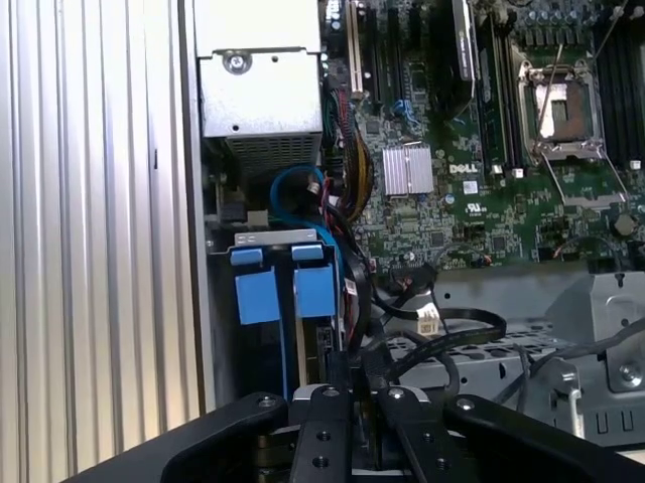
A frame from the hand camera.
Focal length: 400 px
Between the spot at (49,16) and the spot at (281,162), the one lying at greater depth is the spot at (49,16).
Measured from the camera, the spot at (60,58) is 0.363 metres away.
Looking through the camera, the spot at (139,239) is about 0.360 metres away.
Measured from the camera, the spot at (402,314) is 0.342 metres away.
